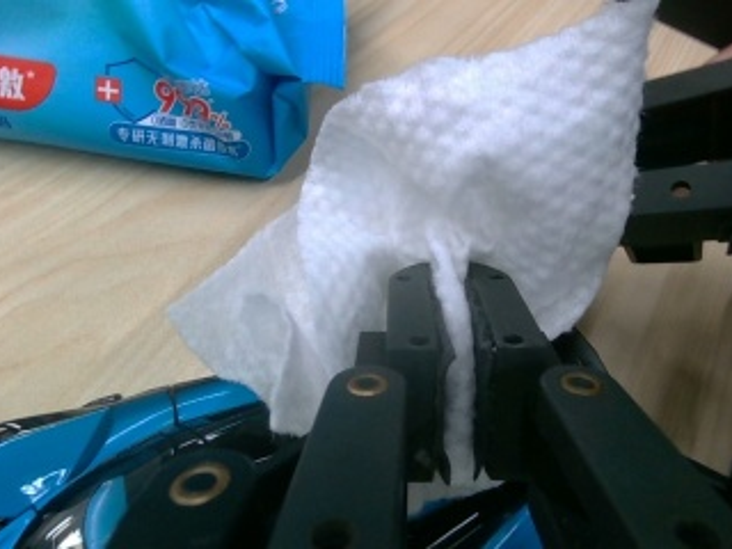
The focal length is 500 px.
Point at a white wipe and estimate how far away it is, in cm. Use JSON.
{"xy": [474, 158], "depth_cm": 8.2}
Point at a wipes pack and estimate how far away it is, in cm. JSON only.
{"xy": [156, 81], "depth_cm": 14.0}
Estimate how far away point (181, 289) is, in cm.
13.9
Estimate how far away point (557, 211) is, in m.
0.086
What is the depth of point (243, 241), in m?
0.149
